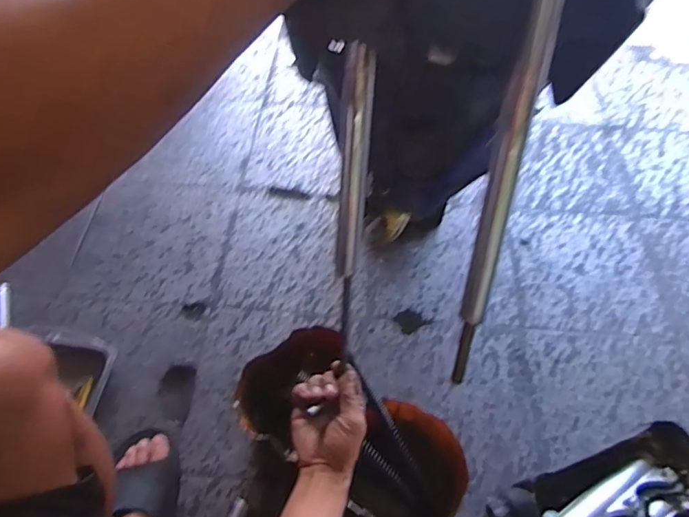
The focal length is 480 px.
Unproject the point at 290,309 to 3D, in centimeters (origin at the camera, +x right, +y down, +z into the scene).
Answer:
(-10.5, 9.9, 94.5)

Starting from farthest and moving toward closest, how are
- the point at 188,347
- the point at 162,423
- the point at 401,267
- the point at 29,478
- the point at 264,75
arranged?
the point at 264,75 > the point at 401,267 > the point at 188,347 > the point at 162,423 > the point at 29,478

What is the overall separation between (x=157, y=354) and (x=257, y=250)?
27.7cm

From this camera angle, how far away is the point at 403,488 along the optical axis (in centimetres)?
74.7

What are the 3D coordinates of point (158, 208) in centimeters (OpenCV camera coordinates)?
(-40.3, -10.8, 106.5)

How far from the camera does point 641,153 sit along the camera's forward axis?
1.18 m

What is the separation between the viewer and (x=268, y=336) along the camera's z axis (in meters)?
0.92

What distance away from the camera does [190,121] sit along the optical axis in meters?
1.21

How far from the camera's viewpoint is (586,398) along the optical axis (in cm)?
85.2

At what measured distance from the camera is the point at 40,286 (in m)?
0.96

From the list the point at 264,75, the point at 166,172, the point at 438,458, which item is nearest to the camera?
the point at 438,458

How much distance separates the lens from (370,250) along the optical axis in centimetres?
100.8

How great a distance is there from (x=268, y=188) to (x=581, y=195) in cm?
72.0

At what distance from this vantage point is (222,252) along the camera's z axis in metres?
1.01

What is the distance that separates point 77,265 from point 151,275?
15.3 centimetres

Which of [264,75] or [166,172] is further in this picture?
[264,75]

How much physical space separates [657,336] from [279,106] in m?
1.00

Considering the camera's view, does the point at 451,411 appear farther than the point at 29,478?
Yes

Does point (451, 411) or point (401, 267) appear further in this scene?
point (401, 267)

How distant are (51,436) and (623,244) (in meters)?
1.07

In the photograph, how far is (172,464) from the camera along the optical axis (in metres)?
0.78

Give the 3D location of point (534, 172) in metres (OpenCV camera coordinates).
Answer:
(0.455, -0.206, 1.145)

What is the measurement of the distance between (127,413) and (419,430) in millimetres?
488
